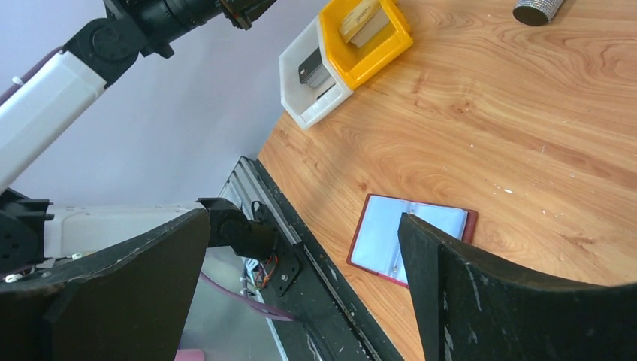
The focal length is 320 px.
measured depth of pixel x=132, y=160 (inches)	28.2
the dark card at x=312, y=72 depth from viewpoint (inches)	25.0
the tan card at x=359, y=19 z distance from camera (inches)	22.1
lens-to-pixel x=104, y=278 distance (inches)	3.0
